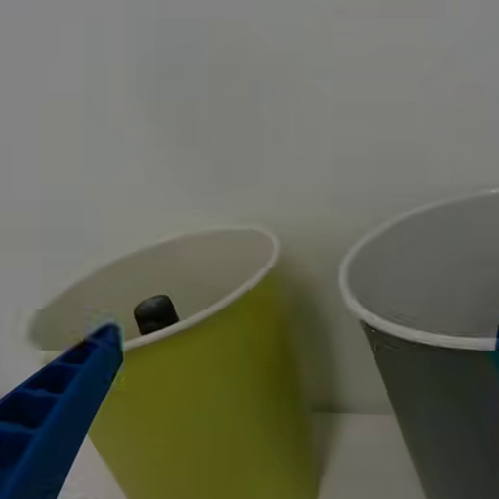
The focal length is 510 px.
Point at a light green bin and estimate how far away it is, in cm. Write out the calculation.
Position in the image: (215, 420)
Opposite edges: (104, 462), (296, 344)
Size in the image = √((296 - 104)² + (462 - 344)²) = 225 px
Actual size ≈ 16.5 cm
Distance = focal length × actual size / size in the image = 510 × 16.5 / 225 = 37.4 cm
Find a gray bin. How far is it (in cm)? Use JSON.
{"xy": [480, 443], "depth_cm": 25.7}
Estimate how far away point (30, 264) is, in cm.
58.9
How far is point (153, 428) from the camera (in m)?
0.34
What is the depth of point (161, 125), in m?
0.47
